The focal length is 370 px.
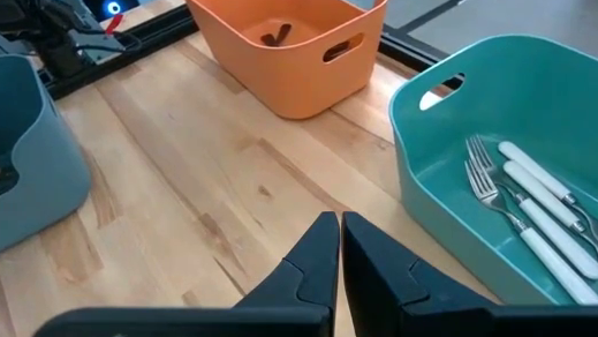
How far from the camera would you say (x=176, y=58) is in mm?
613

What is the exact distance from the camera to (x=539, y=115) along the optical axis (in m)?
0.370

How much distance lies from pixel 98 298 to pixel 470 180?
0.380 m

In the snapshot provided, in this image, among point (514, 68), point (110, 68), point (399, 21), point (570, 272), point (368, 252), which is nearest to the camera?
point (368, 252)

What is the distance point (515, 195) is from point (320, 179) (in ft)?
0.644

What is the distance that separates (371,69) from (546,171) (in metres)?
0.233

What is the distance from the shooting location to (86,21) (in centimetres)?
68.4

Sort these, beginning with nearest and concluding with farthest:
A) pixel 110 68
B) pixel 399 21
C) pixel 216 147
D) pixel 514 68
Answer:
pixel 514 68 < pixel 216 147 < pixel 110 68 < pixel 399 21

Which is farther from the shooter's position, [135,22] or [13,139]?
[135,22]

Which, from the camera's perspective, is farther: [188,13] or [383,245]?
[188,13]

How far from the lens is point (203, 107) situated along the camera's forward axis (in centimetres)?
52.2

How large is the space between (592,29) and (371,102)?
7.071ft

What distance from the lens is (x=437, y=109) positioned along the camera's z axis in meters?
0.360

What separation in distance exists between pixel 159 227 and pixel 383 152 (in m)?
0.257

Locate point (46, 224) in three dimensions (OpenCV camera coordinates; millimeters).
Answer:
(-266, 59, 403)

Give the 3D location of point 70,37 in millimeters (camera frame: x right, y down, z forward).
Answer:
(-338, -194, 562)

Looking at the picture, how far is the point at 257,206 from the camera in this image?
0.403 m

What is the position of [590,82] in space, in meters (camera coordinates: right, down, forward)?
(0.254, -0.075, 0.316)

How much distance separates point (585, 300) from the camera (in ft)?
0.942

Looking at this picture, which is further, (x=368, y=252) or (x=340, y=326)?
(x=340, y=326)

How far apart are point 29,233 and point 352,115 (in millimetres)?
380

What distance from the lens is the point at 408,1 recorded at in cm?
233.6

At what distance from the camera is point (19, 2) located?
47.3cm
